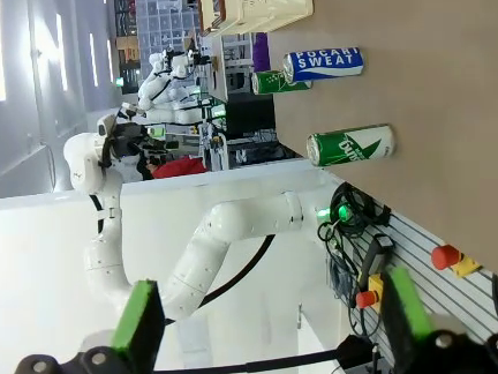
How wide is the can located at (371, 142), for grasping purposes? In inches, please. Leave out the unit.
2
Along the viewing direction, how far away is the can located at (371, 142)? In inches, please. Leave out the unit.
24
